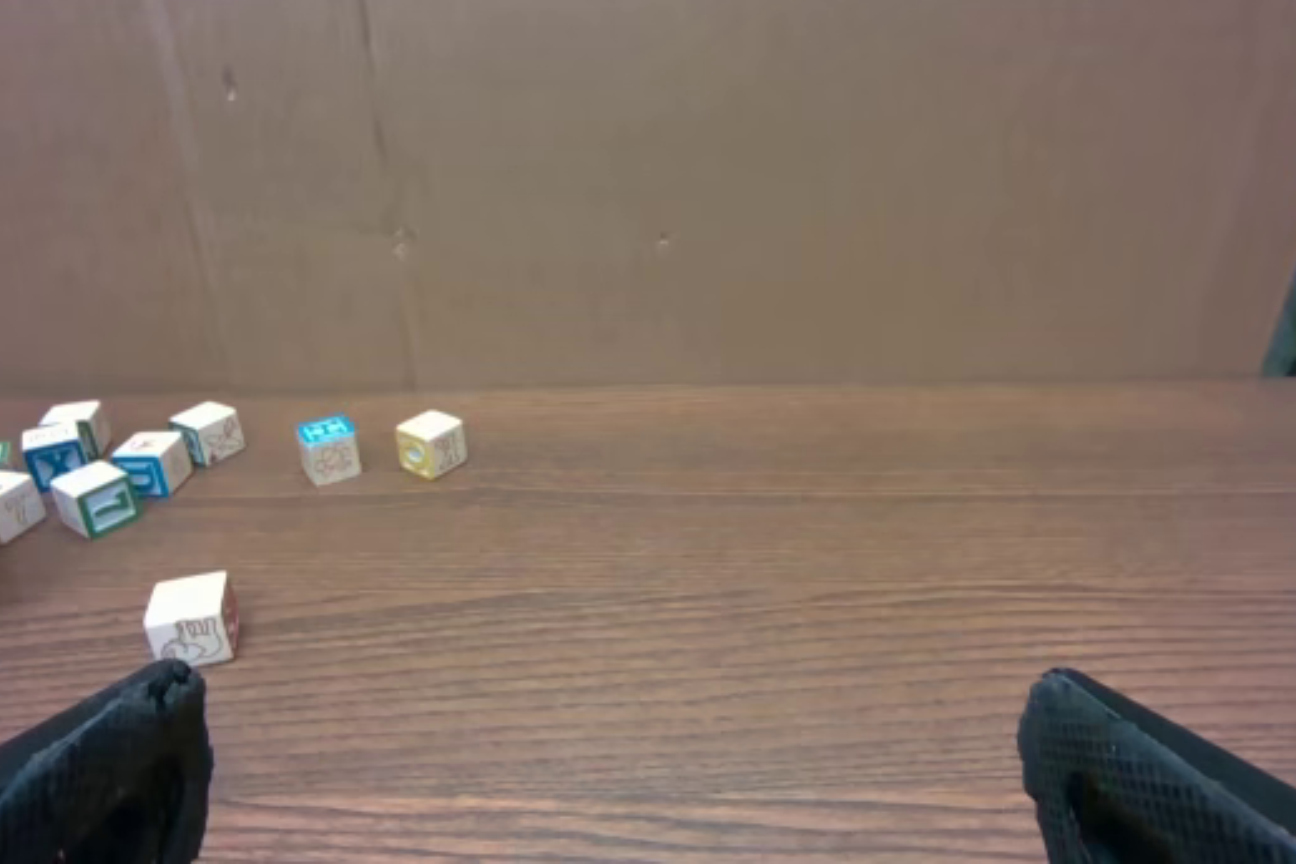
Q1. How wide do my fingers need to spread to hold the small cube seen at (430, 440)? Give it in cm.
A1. 4.1 cm

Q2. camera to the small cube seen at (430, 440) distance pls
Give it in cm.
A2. 50.1 cm

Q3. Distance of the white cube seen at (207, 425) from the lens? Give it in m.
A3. 0.523 m

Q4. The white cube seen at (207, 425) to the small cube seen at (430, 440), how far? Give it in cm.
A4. 15.2 cm

